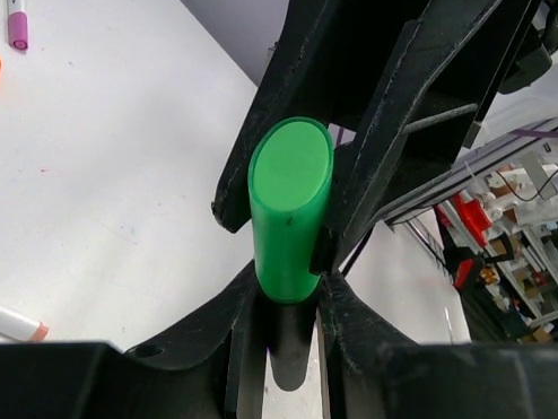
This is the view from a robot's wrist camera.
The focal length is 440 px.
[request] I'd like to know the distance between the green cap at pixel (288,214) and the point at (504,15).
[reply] Looks like 90 millimetres.
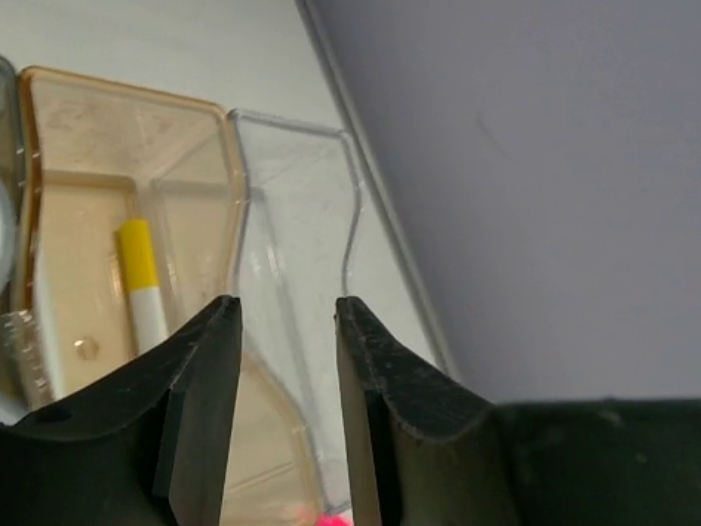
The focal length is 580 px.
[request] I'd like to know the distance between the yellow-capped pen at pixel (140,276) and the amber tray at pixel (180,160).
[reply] Looks like 51 millimetres.
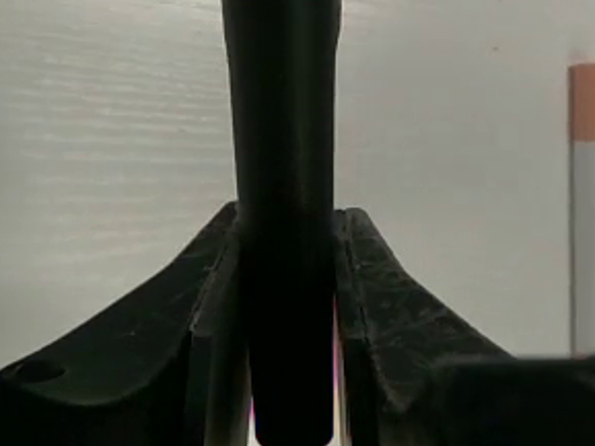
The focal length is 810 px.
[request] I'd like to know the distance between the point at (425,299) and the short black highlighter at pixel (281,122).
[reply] Looks like 31 millimetres.
